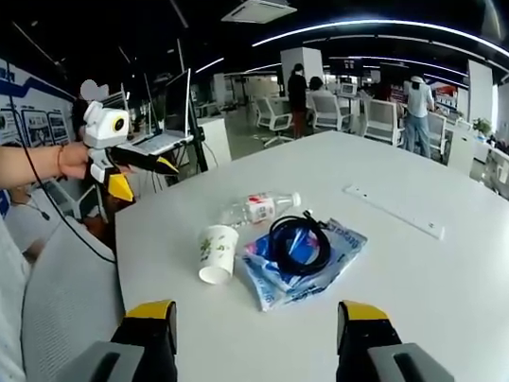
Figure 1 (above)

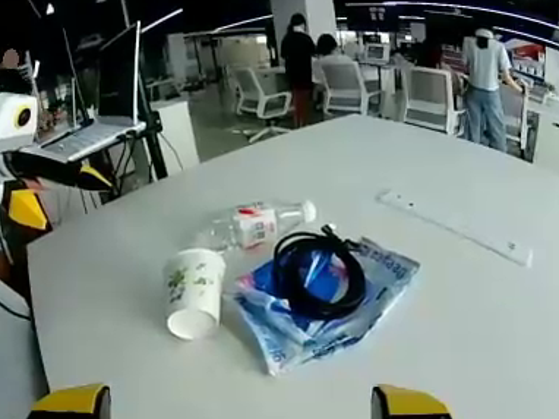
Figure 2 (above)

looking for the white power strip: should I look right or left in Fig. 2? right
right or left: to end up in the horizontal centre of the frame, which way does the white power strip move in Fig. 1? left
